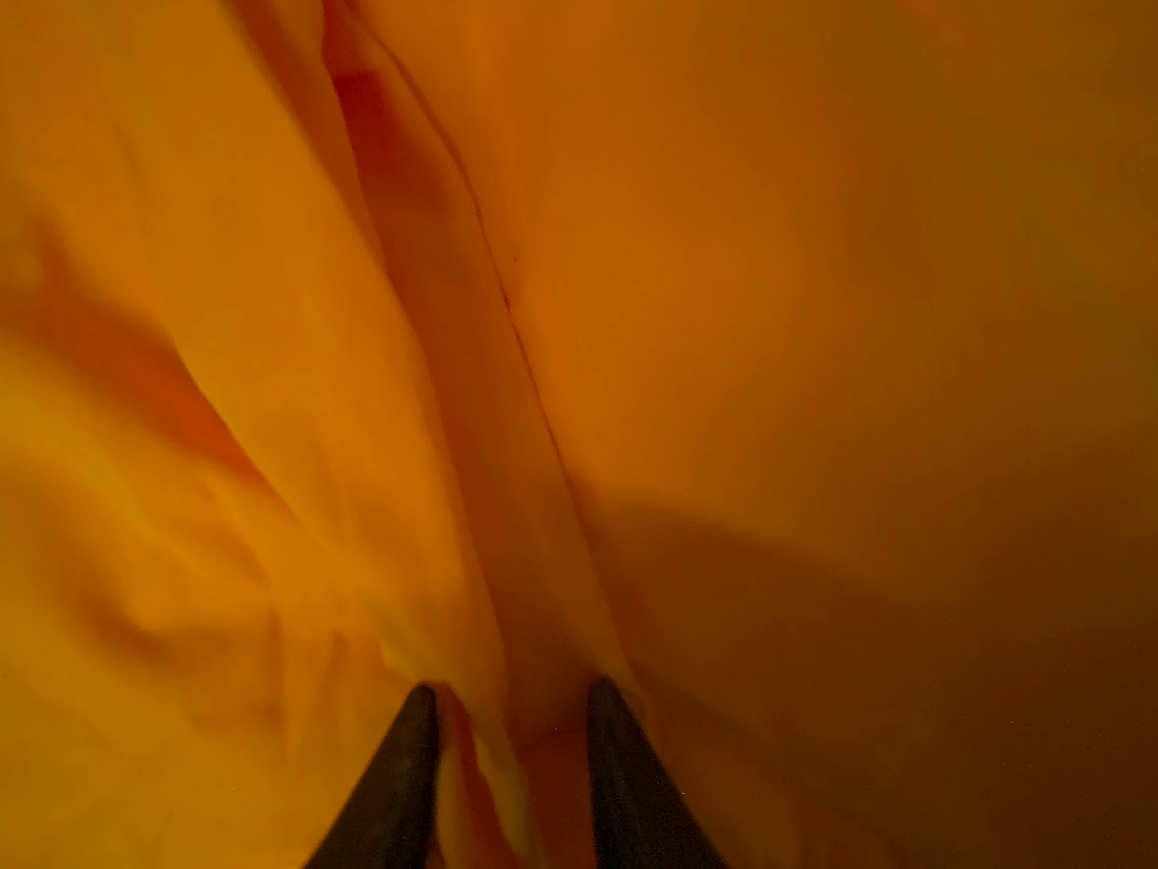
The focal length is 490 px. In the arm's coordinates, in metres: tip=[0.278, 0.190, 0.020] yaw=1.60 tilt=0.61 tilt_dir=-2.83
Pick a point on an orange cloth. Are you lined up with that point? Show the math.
Orange cloth: pixel (504, 351)
Spot straight below the gripper: (509, 702)
Offset right in the picture ≈ -0.001 m
Offset up in the picture ≈ 0.066 m
Picture right, in the arm's axes = (cos(yaw), sin(yaw)) = (cos(1.60), sin(1.60)) = (-0.029, 1.000)
Picture up, in the arm's axes = (-sin(yaw), cos(yaw)) = (-1.000, -0.029)
Move = offset right * picture right + offset up * picture up = -0.001 * (-0.029, 1.000) + 0.066 * (-1.000, -0.029) = (-0.066, -0.003) m
Target = tip + move = (0.278, 0.190) + (-0.066, -0.003) = (0.212, 0.187) m
Distance to move = sqrt((-0.066)^2 + (-0.003)^2) = 0.066 m
Lined up (within 0.02 m)? 0.066 >= 0.02, so no
